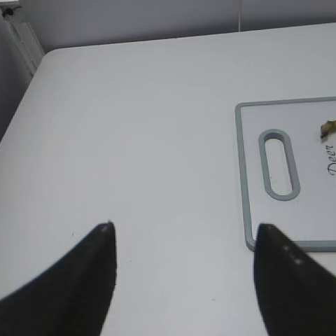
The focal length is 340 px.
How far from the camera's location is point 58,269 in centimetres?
8.9

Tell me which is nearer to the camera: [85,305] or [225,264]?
[85,305]

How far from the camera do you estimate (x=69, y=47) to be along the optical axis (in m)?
0.696

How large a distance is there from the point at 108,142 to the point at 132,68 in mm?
180

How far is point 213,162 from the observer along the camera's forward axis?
17.79 inches

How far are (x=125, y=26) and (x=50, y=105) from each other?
223 millimetres

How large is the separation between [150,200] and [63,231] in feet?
0.364

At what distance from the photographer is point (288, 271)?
3.45 inches

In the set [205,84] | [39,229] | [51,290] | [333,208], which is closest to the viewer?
[51,290]

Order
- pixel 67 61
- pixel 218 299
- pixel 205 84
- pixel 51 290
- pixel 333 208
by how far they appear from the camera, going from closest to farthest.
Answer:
1. pixel 51 290
2. pixel 218 299
3. pixel 333 208
4. pixel 205 84
5. pixel 67 61

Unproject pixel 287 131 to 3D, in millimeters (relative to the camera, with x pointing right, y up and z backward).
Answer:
(162, 49, -461)

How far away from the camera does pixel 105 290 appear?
110mm

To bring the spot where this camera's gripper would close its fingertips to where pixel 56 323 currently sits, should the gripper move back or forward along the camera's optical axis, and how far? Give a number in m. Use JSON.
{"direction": "back", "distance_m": 0.049}

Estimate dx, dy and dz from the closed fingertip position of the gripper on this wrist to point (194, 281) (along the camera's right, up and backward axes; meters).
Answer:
(0.022, -0.088, -0.238)

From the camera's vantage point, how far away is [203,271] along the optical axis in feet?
1.195

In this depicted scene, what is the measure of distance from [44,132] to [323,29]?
508 mm

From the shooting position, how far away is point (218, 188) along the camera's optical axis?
1.393 feet

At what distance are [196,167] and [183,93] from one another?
156mm

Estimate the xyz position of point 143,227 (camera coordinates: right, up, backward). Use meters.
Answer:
(-0.029, -0.071, -0.409)

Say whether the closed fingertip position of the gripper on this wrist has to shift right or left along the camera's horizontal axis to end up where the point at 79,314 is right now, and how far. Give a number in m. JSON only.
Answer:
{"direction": "left", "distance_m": 0.027}

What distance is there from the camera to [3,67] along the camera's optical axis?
0.635 meters

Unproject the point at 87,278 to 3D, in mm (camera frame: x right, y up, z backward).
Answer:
(-21, -29, -93)

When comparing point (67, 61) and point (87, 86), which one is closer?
point (87, 86)

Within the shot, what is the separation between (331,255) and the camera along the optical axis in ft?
1.165

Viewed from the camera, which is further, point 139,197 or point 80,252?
point 139,197

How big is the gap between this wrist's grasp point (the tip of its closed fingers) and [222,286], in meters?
0.253

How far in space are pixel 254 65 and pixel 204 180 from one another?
24.9 centimetres
